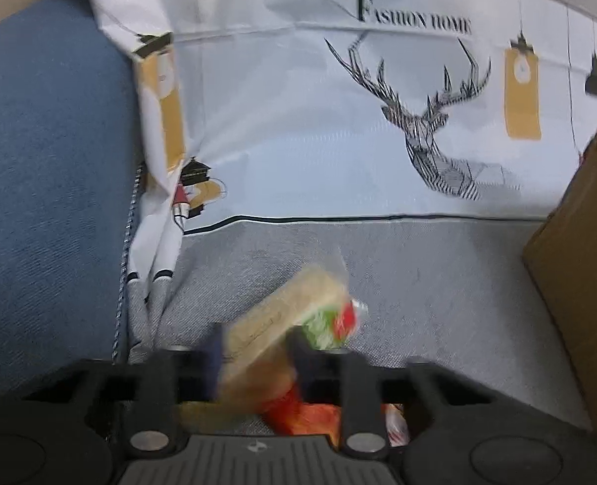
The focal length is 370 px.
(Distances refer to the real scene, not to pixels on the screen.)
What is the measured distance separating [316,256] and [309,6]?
0.818 ft

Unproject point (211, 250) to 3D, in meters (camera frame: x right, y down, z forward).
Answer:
(-0.062, 0.005, 0.257)

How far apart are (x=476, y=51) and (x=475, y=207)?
7.65 inches

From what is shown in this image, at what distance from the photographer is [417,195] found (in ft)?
1.020

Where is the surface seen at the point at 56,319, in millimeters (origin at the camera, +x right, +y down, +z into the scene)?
(-89, 29, 112)

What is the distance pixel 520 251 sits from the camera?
27.7cm

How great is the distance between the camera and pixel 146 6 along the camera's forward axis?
0.220 meters

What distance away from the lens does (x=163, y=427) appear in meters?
0.062

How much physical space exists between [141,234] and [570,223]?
31.1 centimetres

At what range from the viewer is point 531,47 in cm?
34.8

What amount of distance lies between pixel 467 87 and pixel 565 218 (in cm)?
21.1

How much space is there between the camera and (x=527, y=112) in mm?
381

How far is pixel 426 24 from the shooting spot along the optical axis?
33.0 cm

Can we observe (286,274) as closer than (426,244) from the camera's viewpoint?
Yes

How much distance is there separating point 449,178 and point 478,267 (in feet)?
0.359

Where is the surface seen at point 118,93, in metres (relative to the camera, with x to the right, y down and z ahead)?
(-0.113, -0.097, 0.201)

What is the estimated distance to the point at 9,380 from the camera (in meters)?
0.079

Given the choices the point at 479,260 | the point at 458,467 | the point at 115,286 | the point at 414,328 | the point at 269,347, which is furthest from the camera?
the point at 479,260

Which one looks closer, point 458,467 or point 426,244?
point 458,467

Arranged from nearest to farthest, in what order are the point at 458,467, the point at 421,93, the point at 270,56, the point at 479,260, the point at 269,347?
1. the point at 458,467
2. the point at 269,347
3. the point at 479,260
4. the point at 270,56
5. the point at 421,93

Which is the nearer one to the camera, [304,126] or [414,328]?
[414,328]

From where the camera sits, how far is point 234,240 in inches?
10.41

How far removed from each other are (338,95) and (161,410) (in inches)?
13.52
